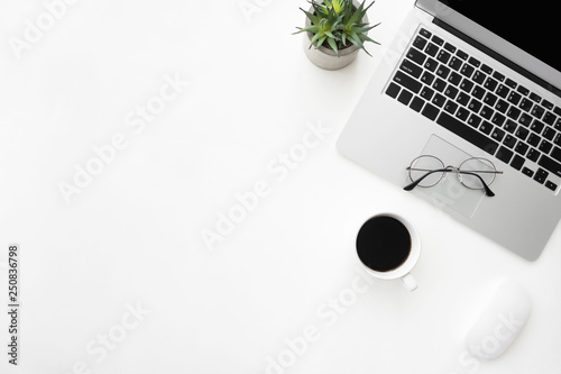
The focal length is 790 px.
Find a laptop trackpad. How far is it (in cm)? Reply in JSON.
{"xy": [450, 180], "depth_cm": 107.5}
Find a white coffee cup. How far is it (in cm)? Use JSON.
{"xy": [389, 248], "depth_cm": 105.0}
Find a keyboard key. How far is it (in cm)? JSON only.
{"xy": [467, 133], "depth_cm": 107.1}
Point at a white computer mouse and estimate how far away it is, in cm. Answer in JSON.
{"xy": [499, 321], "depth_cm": 106.9}
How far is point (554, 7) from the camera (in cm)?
96.8
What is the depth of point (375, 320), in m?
1.08
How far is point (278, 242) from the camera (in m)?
1.08
